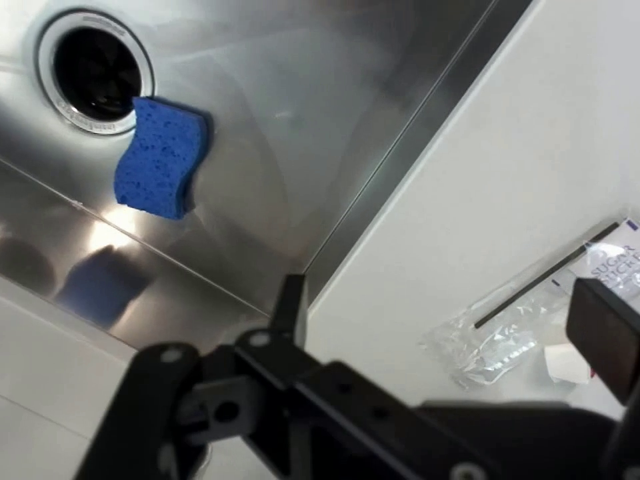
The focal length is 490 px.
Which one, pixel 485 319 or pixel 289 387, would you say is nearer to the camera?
pixel 289 387

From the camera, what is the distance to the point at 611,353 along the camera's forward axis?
0.130m

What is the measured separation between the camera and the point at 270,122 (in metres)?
0.476

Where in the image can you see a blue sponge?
(161, 157)

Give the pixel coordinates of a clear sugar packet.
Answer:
[535, 299]

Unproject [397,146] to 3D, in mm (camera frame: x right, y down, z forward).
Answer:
(74, -90, 464)

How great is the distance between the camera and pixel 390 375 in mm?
387

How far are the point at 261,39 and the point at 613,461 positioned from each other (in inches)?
17.47

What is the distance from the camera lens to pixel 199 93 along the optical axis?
0.476 metres

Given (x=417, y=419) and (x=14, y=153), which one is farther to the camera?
(x=14, y=153)

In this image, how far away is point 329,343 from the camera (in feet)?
1.254

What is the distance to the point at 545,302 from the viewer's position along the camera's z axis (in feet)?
1.121

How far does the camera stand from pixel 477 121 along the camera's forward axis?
0.300 metres

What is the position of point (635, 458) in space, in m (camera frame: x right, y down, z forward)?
(0.046, 0.032, 0.070)

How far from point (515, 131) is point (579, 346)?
18.6cm

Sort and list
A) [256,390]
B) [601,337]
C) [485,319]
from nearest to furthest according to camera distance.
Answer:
[256,390], [601,337], [485,319]

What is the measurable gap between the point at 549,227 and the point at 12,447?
0.486m

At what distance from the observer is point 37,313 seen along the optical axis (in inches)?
16.34

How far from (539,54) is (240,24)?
0.891 feet
